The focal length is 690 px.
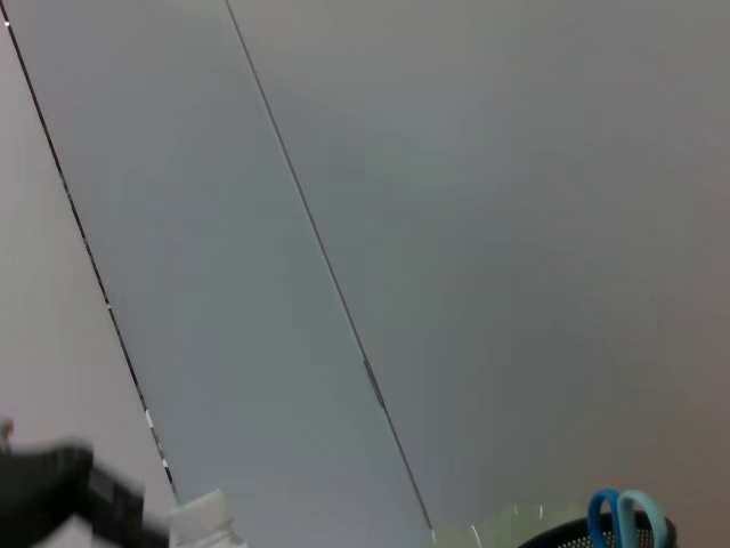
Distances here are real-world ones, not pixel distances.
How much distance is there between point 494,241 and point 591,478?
18.6cm

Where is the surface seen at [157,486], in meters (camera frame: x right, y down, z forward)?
(-0.270, 0.266, 0.877)

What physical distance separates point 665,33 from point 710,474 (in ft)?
0.913

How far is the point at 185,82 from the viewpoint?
2.348 ft

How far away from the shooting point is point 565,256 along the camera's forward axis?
479 millimetres

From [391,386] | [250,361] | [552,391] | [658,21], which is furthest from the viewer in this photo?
[250,361]

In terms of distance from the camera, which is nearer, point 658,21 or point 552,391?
point 658,21

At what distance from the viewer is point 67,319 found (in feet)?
2.848

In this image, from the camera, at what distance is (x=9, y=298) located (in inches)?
32.73

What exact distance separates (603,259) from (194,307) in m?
0.482

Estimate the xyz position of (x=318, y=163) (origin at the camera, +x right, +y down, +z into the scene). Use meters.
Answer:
(-0.048, -0.099, 0.614)

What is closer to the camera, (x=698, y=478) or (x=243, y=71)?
(x=698, y=478)

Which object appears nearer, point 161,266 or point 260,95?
point 260,95

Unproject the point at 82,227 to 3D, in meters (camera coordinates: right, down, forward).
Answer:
(-0.380, -0.063, 0.913)

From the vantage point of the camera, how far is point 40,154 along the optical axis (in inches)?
35.80

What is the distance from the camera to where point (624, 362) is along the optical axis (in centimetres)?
46.9

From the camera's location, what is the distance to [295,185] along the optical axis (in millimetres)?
639

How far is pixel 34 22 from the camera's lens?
89.0 centimetres

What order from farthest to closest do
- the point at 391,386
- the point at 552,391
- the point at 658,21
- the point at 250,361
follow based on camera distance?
the point at 250,361 → the point at 391,386 → the point at 552,391 → the point at 658,21

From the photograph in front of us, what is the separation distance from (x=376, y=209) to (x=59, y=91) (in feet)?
1.741

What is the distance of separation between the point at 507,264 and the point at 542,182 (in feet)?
0.219

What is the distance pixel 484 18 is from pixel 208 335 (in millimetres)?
465

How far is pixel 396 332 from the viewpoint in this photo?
59.4 centimetres
